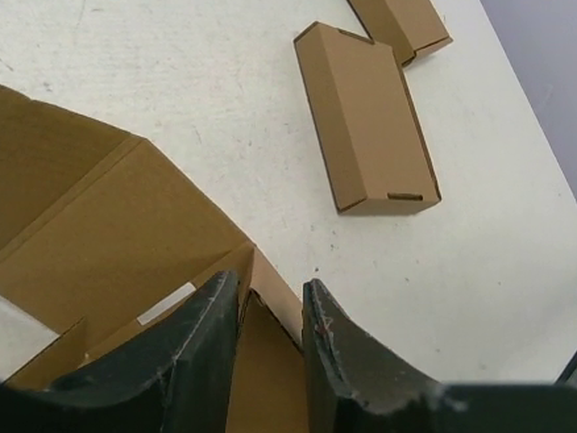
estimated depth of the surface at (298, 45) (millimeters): 368
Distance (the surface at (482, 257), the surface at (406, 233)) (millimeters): 100
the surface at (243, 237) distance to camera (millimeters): 183
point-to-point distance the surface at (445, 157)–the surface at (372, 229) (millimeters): 140
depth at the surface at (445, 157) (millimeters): 456
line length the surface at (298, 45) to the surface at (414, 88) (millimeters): 141
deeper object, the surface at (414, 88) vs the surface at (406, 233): surface at (414, 88)
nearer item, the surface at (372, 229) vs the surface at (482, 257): surface at (372, 229)
